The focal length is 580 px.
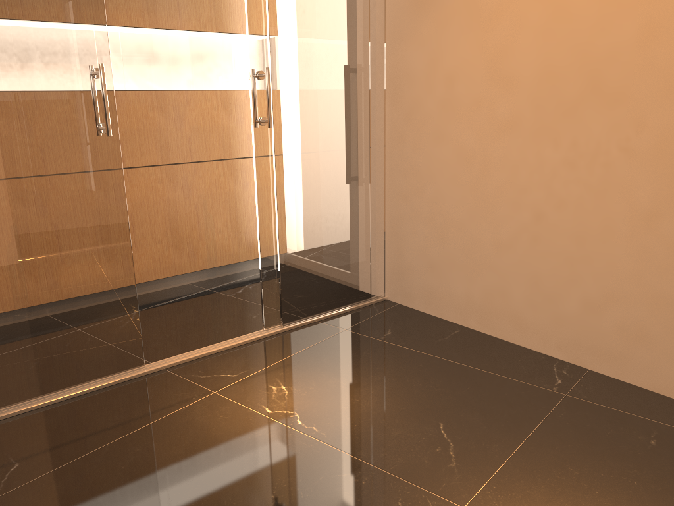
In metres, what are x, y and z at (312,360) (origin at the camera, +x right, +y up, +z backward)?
(-0.13, -0.58, -3.16)

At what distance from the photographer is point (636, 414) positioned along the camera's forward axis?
2.55 m

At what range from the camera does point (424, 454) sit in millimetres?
2300

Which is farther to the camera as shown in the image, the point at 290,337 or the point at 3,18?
the point at 290,337

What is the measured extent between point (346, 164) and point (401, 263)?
773 mm

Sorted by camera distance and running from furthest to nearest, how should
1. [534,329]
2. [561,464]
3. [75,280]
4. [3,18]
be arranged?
[534,329] → [75,280] → [3,18] → [561,464]

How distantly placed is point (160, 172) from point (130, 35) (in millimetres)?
924

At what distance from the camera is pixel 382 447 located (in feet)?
7.72

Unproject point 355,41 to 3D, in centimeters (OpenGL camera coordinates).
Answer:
(11, 127, -351)

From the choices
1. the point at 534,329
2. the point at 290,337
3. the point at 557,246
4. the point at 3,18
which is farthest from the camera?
the point at 290,337

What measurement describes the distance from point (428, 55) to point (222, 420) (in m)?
2.33

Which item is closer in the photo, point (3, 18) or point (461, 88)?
point (3, 18)

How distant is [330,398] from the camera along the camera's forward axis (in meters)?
2.74

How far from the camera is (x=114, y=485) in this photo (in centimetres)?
215

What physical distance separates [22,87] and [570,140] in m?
2.50

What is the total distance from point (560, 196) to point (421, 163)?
3.10ft

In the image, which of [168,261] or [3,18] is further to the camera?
[168,261]

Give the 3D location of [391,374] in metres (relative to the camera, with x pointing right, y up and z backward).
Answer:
(0.28, -0.62, -2.97)

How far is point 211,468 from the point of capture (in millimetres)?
2239

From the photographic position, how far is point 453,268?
357 centimetres

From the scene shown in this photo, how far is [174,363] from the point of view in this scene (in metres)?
3.11

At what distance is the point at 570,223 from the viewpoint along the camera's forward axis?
2.92 m

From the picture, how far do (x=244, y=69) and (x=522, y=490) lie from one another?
354 cm
